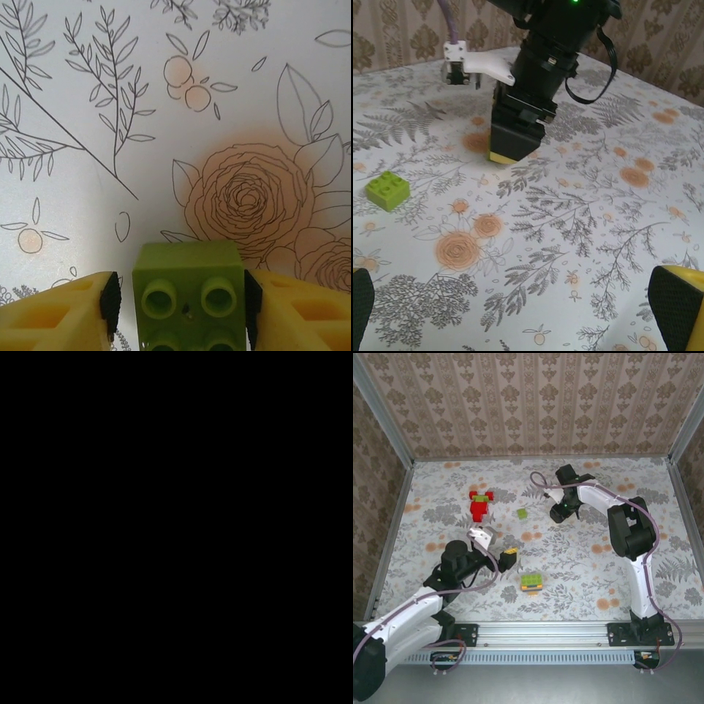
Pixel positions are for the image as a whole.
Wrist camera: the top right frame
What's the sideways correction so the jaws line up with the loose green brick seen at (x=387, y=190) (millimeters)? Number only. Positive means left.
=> 120
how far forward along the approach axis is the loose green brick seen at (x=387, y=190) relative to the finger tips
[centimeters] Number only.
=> 18.0
